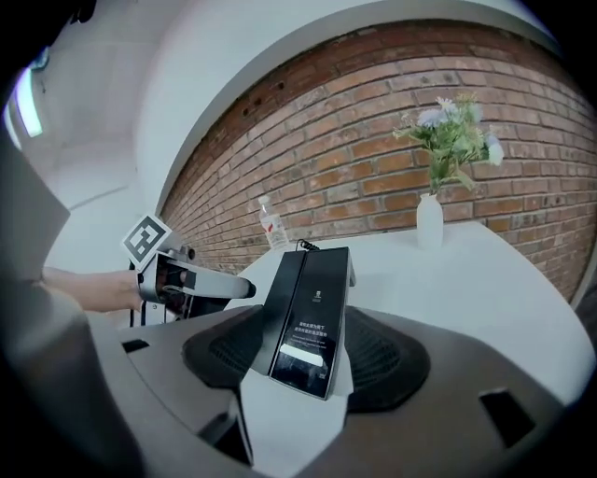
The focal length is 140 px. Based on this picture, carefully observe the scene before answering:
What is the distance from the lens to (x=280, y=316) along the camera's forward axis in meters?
0.176

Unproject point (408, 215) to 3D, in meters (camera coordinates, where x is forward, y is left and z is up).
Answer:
(0.376, -0.347, 0.076)

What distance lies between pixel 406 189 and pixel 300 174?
0.358 meters

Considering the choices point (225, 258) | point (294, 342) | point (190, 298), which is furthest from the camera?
point (225, 258)

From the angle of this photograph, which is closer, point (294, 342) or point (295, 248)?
point (294, 342)

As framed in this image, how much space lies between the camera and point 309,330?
0.487 ft

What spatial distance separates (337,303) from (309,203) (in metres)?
0.427

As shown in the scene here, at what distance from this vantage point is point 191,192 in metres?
0.936

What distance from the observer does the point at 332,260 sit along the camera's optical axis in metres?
0.204

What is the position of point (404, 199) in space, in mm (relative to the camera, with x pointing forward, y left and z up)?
(365, -327, 123)

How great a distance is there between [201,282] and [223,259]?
3.473 ft

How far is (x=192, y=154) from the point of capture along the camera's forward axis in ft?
2.474

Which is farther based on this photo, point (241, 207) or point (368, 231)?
point (241, 207)

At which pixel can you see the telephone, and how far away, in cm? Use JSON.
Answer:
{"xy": [308, 307], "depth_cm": 16.9}

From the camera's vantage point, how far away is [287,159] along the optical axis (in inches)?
19.31

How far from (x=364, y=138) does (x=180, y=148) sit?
0.917 meters

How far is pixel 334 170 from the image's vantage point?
43.3 centimetres

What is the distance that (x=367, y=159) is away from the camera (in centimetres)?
37.3
